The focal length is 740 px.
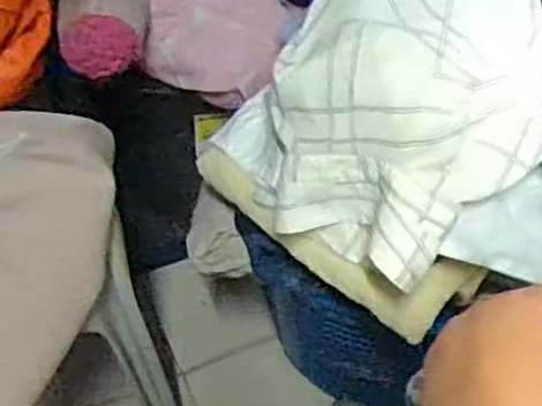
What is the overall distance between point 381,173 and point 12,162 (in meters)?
0.366

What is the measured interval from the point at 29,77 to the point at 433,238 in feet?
1.991

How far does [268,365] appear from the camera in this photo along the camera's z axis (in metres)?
1.187

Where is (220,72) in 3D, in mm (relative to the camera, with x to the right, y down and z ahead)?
(-63, -170, 987)

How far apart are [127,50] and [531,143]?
18.90 inches

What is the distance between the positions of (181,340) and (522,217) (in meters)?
0.661

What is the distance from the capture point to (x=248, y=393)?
1.153 m

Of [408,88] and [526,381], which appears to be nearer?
[526,381]

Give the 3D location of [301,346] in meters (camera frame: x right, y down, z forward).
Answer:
(0.048, 0.224, 1.151)

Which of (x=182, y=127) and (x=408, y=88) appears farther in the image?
(x=182, y=127)

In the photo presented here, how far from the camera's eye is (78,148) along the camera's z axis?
796 mm

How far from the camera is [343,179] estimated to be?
2.335ft

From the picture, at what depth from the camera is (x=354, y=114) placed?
687mm

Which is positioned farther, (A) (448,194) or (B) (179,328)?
(B) (179,328)

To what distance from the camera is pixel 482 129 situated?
678 mm

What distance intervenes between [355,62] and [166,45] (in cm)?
37.7

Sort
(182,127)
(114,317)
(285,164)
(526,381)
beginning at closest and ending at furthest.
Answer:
(526,381)
(285,164)
(114,317)
(182,127)

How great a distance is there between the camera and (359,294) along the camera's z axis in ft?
2.524

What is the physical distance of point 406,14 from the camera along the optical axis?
27.44 inches

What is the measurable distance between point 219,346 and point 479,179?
0.657 metres

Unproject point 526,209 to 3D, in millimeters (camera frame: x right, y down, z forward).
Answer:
(256, 6, 719)

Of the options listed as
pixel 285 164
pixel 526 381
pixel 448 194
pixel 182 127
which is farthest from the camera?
pixel 182 127

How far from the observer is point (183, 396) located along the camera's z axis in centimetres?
115.0
